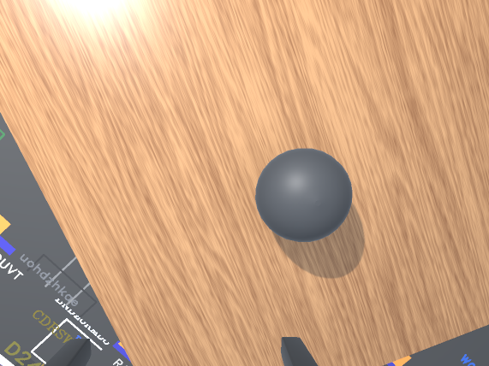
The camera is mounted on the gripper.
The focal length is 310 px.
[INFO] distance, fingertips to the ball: 4.6 inches
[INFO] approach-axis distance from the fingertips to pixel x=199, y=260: 6.0 inches
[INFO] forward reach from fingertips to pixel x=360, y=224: 6.1 inches
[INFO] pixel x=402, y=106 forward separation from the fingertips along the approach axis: 6.1 inches
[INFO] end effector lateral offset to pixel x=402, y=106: right: 6.3 inches
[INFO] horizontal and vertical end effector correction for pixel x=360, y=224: right: 5.2 inches, up: 0.2 inches
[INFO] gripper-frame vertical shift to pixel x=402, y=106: up: 4.0 inches
